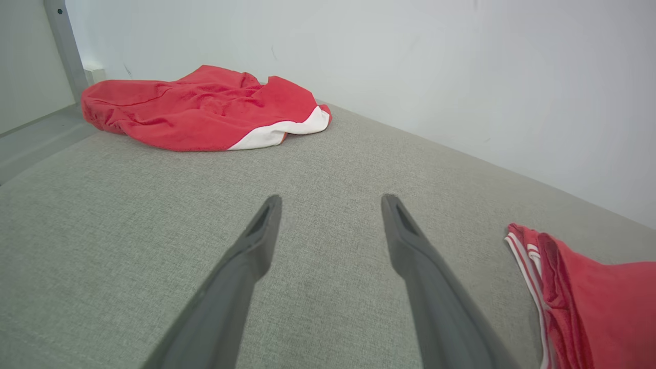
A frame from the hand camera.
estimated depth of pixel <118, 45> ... 693 millimetres
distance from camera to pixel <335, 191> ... 279 millimetres
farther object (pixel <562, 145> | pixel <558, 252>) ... pixel <562, 145>
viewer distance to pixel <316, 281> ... 207 millimetres
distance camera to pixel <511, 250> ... 276 millimetres
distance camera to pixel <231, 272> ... 72 millimetres
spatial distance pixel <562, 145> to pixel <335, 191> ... 661 millimetres
